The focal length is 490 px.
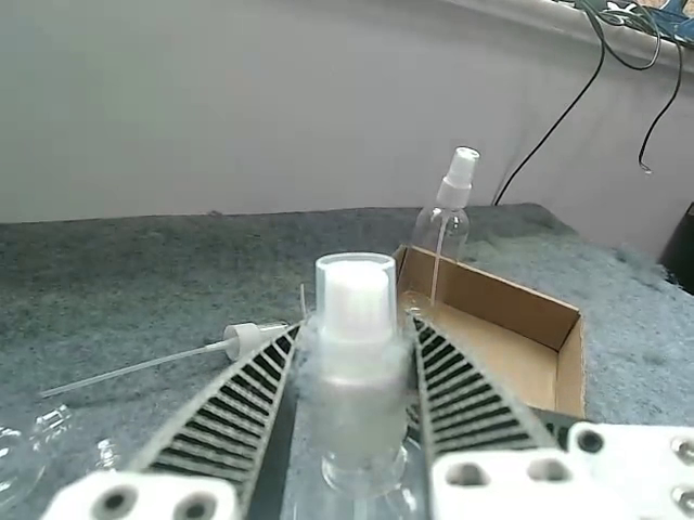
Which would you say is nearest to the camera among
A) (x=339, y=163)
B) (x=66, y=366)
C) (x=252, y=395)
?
(x=252, y=395)

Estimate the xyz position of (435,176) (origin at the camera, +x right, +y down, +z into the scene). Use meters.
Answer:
(0.114, -0.110, 0.638)

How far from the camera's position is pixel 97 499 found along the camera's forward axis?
72 millimetres

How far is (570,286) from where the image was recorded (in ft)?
1.664

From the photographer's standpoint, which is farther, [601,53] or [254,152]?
[601,53]

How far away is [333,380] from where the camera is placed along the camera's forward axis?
0.107m

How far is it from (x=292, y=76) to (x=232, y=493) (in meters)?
0.450

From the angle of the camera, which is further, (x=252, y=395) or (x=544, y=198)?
(x=544, y=198)

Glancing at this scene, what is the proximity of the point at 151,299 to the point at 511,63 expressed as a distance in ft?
1.627

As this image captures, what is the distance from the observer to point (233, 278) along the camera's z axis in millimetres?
399

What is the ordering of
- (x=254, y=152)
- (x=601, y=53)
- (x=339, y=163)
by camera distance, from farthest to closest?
(x=601, y=53) → (x=339, y=163) → (x=254, y=152)

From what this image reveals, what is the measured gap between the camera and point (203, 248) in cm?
42.9

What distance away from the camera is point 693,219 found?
1.023 m

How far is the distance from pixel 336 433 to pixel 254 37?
1.319ft

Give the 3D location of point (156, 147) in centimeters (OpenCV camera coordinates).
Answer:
(-17.1, -10.1, 44.1)

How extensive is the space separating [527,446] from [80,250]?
0.396m

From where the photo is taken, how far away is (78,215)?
436 millimetres

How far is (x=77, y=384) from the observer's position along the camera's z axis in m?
0.281

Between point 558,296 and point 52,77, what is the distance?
18.94 inches

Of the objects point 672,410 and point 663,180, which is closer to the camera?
point 672,410

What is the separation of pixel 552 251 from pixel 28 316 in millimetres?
518

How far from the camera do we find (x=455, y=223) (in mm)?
379

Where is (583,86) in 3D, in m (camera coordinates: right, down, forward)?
(0.329, -0.243, 0.685)
